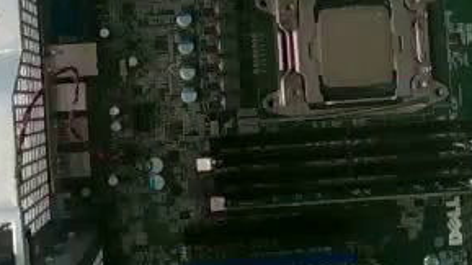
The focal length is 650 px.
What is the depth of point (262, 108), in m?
0.356
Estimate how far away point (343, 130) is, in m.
0.355
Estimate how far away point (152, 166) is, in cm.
34.5
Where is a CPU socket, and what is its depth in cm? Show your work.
Position in the image: (351, 33)
Endpoints: (278, 51), (428, 41)
Apparent size = sqrt((428 - 278)^2 + (51 - 41)^2) = 150 px
Physical size: about 8.3 cm
Depth = focal length * physical size / apparent size = 650 * 8.3 / 150 = 36.0 cm
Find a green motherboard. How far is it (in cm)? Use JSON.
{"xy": [358, 172], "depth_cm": 35.5}
